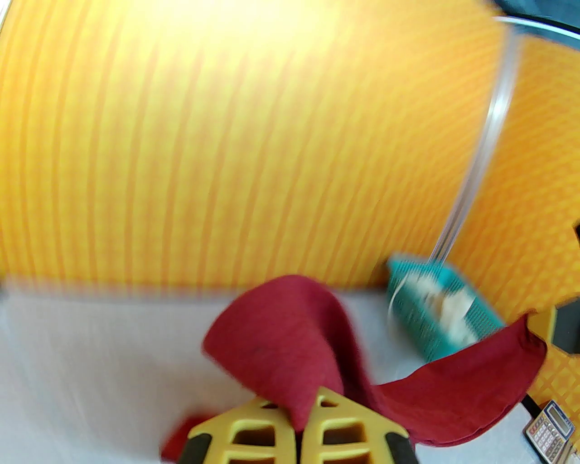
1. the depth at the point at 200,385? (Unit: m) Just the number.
0.411
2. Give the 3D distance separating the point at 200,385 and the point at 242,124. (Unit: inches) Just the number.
16.8
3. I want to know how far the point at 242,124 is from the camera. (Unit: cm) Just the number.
48.3
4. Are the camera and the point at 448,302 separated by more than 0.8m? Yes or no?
no
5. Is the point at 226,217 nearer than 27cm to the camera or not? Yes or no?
no
